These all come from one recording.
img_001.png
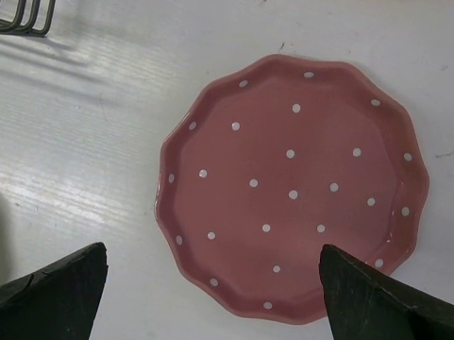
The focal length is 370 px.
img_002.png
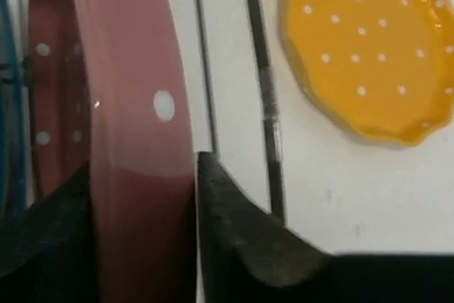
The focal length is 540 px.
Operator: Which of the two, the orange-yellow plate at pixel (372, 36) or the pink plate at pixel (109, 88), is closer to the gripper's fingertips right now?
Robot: pink plate
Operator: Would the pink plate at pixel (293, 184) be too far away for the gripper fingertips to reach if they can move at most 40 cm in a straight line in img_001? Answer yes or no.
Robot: No.
